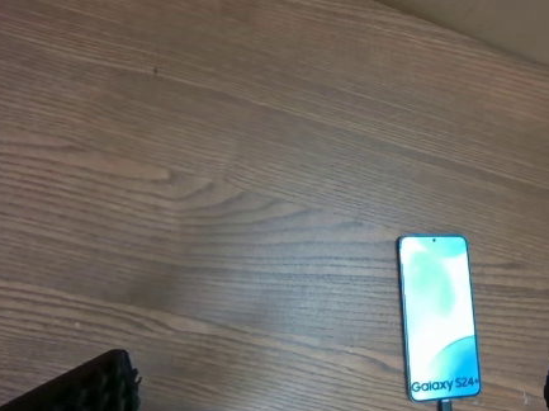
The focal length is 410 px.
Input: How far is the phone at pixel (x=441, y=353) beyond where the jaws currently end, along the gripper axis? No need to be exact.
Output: 234 mm.
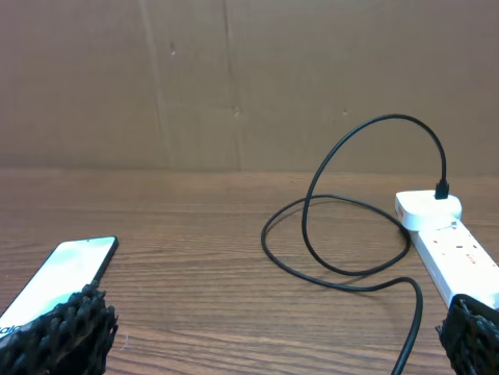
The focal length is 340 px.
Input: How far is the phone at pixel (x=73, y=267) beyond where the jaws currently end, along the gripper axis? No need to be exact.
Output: 244 mm.
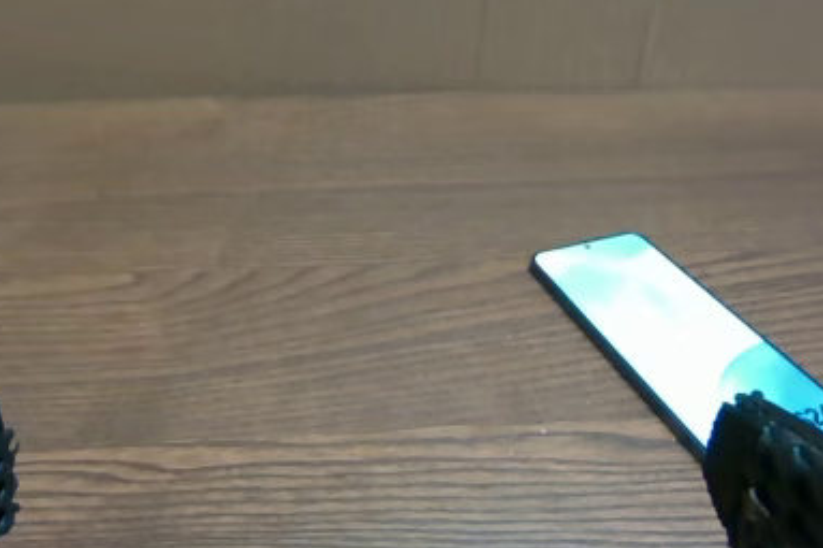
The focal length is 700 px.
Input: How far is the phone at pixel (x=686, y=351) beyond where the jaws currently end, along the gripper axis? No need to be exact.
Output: 196 mm.
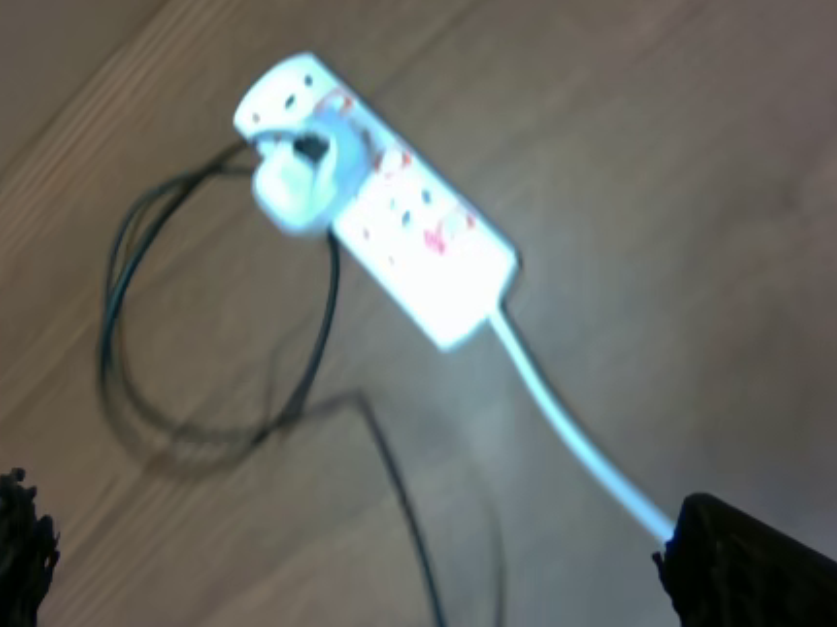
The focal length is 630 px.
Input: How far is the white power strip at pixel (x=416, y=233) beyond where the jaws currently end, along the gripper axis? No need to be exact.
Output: 272 mm.
